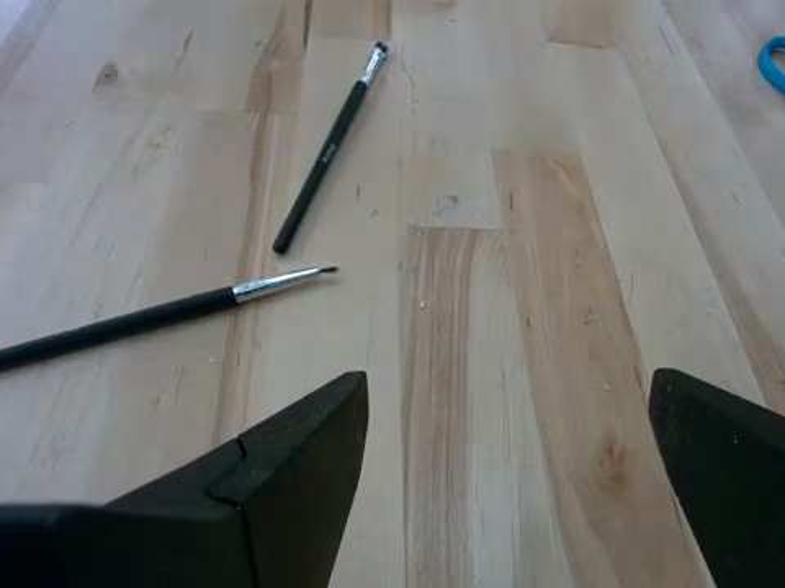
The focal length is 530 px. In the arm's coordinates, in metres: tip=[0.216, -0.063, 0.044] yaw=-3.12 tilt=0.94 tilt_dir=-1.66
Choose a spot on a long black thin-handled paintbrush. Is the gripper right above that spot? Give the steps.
Long black thin-handled paintbrush: at (115, 324)
Spot straight below the gripper: (467, 470)
Offset right in the picture ≈ -0.112 m
Offset up in the picture ≈ 0.039 m
Picture right, in the arm's axes = (cos(yaw), sin(yaw)) = (cos(-3.12), sin(-3.12)) = (-1.000, -0.022)
Picture up, in the arm's axes = (-sin(yaw), cos(yaw)) = (0.022, -1.000)
Move = offset right × picture right + offset up × picture up = -0.112 × (-1.000, -0.022) + 0.039 × (0.022, -1.000) = (0.113, -0.037) m
Target = tip + move = (0.216, -0.063) + (0.113, -0.037) = (0.329, -0.100) m
Distance to move = √(0.113² + (-0.037)²) = 0.119 m
Lined up (within 0.02 m)? 0.119 ≥ 0.02, so no
